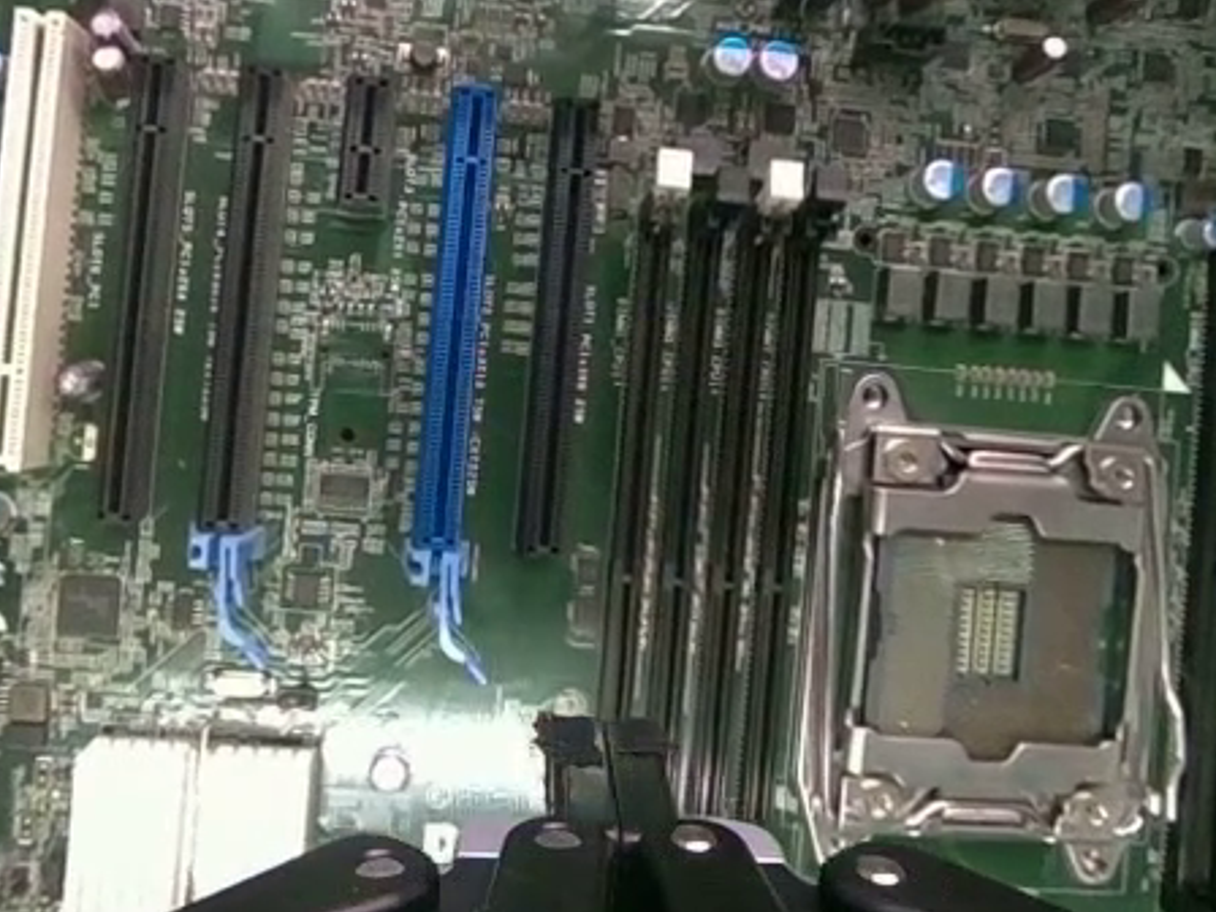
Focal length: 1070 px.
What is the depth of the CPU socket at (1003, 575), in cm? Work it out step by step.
Real size ≈ 8.3 cm
Edges: (980, 835), (1016, 435)
Apparent size = √((1016 - 980)² + (835 - 435)²) = 402 px
Distance from the camera = focal length · real size / apparent size = 1070 · 8.3 / 402 = 22.1 cm
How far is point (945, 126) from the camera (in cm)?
22.4
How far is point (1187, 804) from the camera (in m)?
0.222
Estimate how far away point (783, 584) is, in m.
0.218
